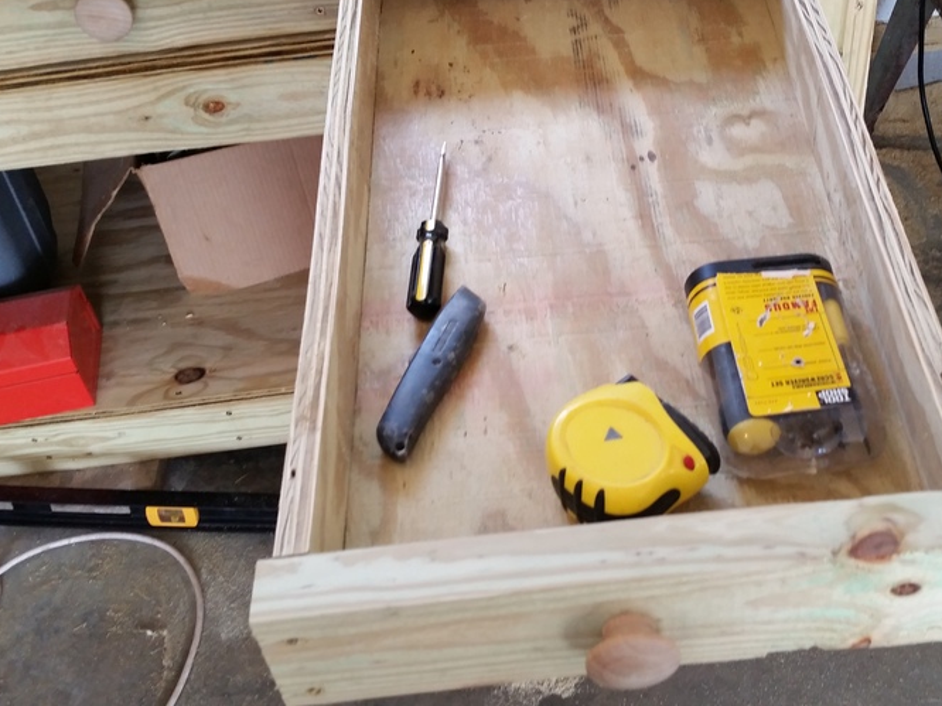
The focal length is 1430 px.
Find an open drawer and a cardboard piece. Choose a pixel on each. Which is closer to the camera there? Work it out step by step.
Open drawer: at (589, 297), depth ~ 98.4 cm
Cardboard piece: at (221, 210), depth ~ 172.8 cm
Depths: 98.4 < 172.8
Closer: open drawer
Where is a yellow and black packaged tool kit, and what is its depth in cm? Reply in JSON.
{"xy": [781, 364], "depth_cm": 88.3}
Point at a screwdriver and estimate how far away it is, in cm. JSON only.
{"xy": [430, 258], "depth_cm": 98.6}
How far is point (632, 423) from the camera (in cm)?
84.3
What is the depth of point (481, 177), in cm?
107.5
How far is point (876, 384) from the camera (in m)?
0.90
